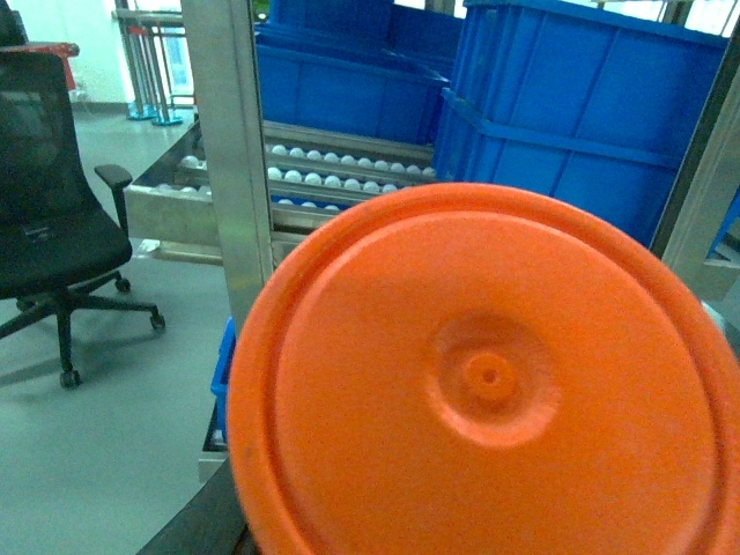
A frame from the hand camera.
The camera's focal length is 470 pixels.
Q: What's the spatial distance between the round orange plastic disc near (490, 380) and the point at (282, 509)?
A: ~0.034 meters.
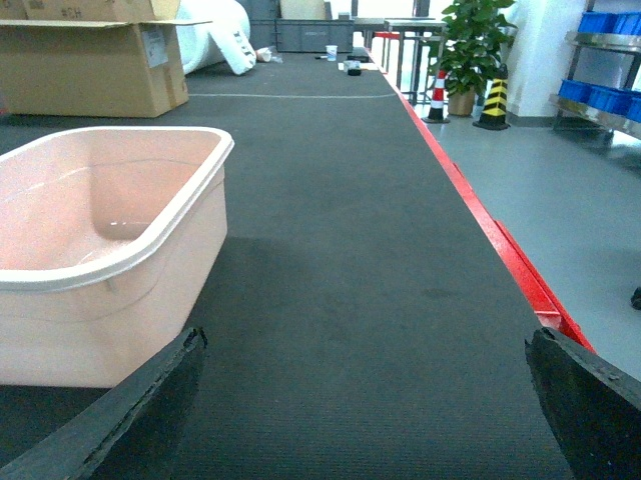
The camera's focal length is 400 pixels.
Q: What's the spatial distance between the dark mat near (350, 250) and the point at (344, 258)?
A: ~0.023 meters.
